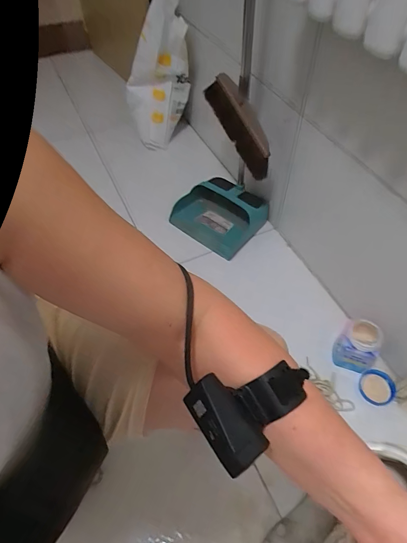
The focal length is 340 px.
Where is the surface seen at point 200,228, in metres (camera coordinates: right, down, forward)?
(-0.007, -0.134, 1.072)

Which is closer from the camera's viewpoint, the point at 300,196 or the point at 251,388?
the point at 251,388

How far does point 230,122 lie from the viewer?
83.6cm

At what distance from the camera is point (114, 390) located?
1.303 ft

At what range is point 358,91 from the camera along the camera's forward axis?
54.6cm

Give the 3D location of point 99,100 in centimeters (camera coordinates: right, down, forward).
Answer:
(-43.2, -71.7, 148.2)

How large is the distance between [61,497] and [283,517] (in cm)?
43.4

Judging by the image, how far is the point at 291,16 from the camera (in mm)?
554

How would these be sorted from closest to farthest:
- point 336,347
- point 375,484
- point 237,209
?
point 375,484, point 336,347, point 237,209

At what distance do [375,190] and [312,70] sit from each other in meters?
0.248

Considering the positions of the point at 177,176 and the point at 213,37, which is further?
the point at 177,176

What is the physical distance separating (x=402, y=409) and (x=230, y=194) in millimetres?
697

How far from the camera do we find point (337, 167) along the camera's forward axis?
707mm

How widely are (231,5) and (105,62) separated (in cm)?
90.9

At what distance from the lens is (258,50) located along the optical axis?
0.726 metres

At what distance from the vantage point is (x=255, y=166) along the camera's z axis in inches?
33.23

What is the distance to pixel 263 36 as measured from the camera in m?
0.683

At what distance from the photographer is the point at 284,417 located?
264 mm

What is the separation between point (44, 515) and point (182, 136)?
1.217 metres

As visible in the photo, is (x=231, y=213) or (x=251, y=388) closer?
(x=251, y=388)

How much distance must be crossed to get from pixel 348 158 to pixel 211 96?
0.385 meters

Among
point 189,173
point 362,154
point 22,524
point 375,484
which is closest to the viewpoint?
point 375,484

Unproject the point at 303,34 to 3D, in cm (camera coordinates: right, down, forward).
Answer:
(16.5, -38.8, 56.0)
